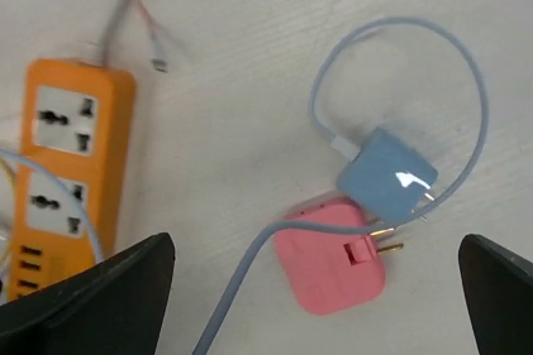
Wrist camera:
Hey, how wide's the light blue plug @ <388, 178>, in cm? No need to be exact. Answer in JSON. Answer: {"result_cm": 4}
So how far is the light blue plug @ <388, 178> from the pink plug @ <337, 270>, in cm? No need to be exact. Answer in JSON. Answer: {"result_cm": 7}
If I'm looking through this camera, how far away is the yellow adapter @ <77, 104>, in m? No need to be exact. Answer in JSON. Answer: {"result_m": 0.27}
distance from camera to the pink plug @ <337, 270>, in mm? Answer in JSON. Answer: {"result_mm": 302}
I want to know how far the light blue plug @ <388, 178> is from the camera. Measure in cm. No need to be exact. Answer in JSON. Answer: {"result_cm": 28}
